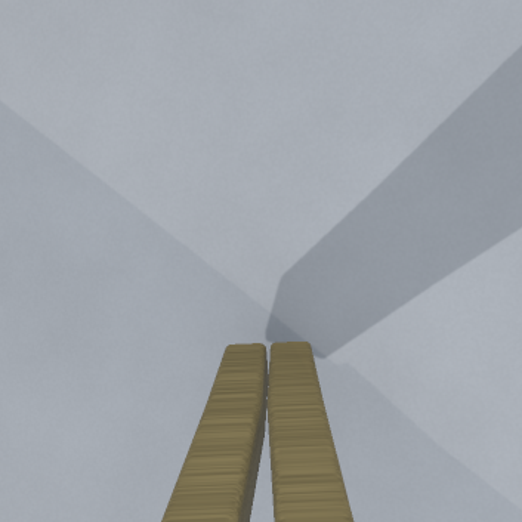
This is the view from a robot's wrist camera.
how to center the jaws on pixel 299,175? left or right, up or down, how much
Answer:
0.7 cm right / 3.4 cm up.
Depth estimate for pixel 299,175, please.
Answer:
14.1 cm.
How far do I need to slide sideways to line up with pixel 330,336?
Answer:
1.3 cm right.
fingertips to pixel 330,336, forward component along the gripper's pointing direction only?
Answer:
0.5 cm.
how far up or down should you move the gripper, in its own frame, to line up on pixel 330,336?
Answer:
0.3 cm up.
